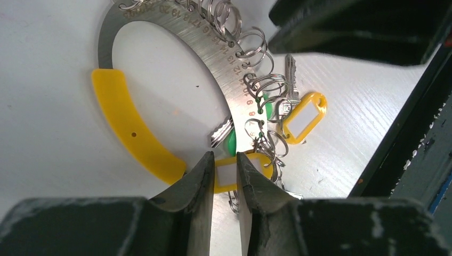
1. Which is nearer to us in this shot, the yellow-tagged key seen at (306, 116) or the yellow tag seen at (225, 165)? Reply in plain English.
Should be the yellow tag.
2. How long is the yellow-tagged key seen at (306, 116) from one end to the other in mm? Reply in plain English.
Around 44mm long.
